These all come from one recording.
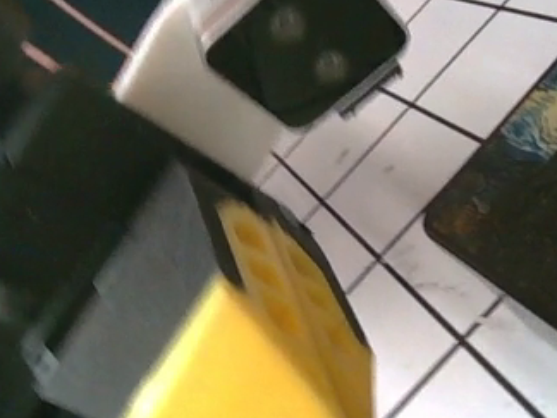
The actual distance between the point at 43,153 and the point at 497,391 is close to 0.242 m.
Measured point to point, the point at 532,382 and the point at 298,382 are 0.217 m apart.
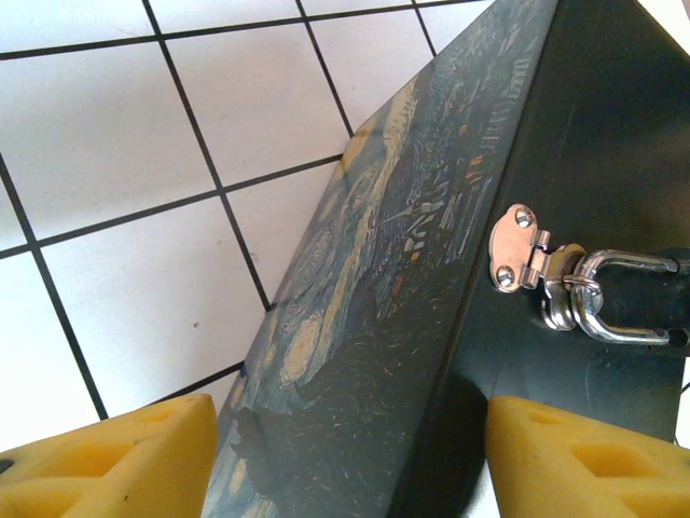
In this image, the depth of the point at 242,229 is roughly 0.258 m.
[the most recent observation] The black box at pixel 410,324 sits 0.111 m from the camera.
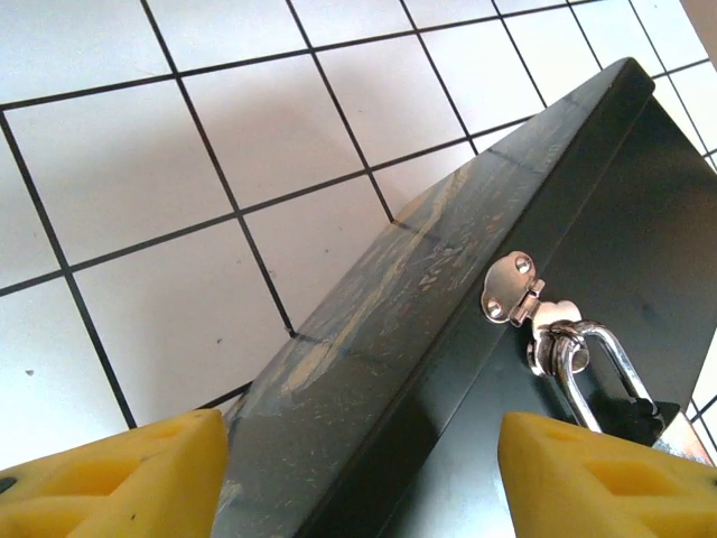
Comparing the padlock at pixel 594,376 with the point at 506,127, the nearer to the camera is the padlock at pixel 594,376.
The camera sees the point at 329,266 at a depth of 0.295 m.
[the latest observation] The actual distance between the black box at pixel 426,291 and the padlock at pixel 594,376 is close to 0.052 m.
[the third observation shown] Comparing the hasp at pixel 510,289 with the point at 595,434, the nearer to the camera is the point at 595,434.
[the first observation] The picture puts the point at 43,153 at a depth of 0.153 m.
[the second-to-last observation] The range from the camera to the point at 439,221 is 0.123 m.
